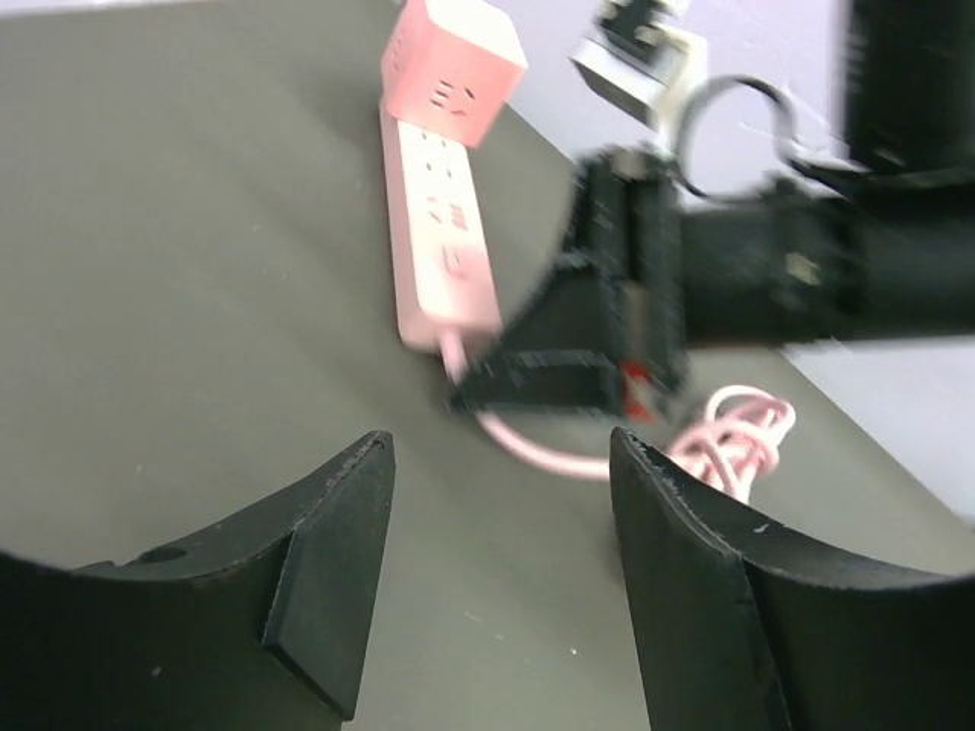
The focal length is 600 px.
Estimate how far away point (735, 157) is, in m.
0.483
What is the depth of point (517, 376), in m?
0.243
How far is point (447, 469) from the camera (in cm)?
25.8
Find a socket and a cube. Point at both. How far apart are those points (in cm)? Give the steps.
Socket: at (442, 265), depth ≈ 29.2 cm
Cube: at (454, 64), depth ≈ 32.0 cm
Difference across the image ≈ 11.4 cm
Depth difference = 32.0 - 29.2 = 2.8 cm
Distance = √(difference across the image² + depth difference²) = √(11.4² + 2.8²) = 11.7 cm
